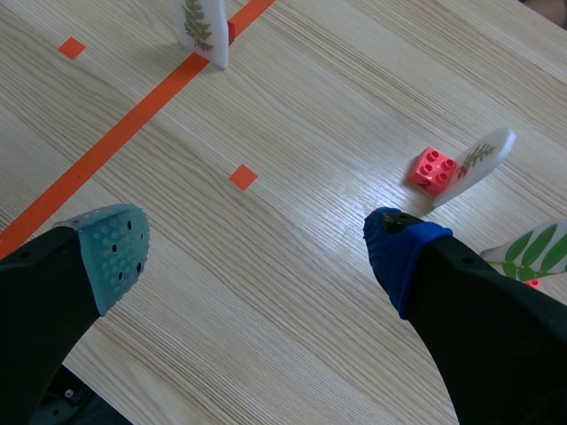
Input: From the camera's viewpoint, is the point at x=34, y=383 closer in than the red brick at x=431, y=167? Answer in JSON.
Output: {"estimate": true}
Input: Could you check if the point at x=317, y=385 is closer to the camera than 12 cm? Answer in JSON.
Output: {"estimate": false}
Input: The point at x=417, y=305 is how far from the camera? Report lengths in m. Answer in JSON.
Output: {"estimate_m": 0.100}
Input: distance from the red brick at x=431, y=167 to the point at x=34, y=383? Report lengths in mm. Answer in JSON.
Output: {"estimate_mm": 329}
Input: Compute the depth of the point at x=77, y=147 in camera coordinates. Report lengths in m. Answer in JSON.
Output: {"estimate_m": 0.315}
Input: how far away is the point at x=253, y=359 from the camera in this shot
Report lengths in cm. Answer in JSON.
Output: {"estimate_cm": 28.5}
